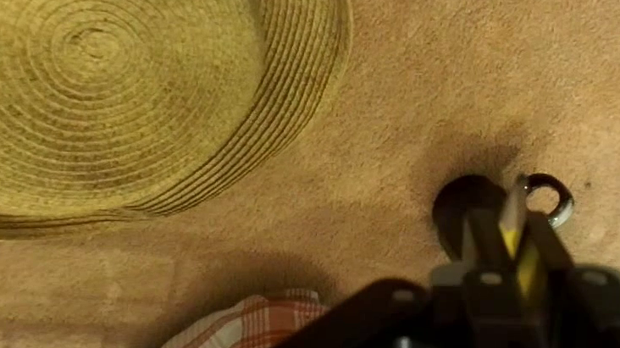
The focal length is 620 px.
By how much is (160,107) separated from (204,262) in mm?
208

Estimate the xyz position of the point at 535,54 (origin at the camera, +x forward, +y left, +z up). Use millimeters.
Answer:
(451, -169, 90)

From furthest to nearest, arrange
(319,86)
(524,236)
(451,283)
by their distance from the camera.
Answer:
(319,86)
(524,236)
(451,283)

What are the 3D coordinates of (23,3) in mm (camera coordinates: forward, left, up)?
(261, 111, 66)

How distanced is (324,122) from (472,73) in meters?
0.12

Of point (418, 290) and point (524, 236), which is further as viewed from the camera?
point (524, 236)

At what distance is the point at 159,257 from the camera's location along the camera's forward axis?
47.1cm

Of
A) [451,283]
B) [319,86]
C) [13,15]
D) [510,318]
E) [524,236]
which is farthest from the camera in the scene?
[319,86]

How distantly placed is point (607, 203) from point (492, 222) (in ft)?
1.44

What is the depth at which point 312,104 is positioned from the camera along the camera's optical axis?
0.41 metres

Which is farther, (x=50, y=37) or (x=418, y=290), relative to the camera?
(x=50, y=37)

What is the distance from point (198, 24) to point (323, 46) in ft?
0.43

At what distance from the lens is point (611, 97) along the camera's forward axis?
0.48 meters

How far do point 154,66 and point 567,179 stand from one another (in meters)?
0.37

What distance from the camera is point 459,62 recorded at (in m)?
0.44

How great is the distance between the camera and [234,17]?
28.4cm

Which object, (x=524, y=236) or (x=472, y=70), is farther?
(x=472, y=70)

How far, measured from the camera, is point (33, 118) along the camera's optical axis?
285 millimetres

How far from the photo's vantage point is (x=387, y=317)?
0.363 ft

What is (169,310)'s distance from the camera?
1.621 ft

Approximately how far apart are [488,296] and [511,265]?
0.02 m

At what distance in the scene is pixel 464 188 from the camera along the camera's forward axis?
1.565ft

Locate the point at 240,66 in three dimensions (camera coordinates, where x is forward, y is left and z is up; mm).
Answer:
(297, 31, 50)
